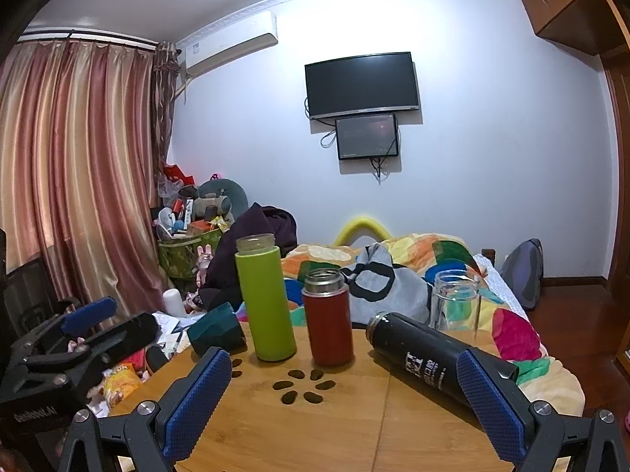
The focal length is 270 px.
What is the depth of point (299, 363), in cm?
37.0
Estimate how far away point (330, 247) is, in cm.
117.5
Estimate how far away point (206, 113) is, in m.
1.749
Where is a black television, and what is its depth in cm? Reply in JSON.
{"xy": [378, 81], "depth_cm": 141.0}
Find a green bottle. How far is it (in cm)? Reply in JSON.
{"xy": [257, 256], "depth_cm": 33.2}
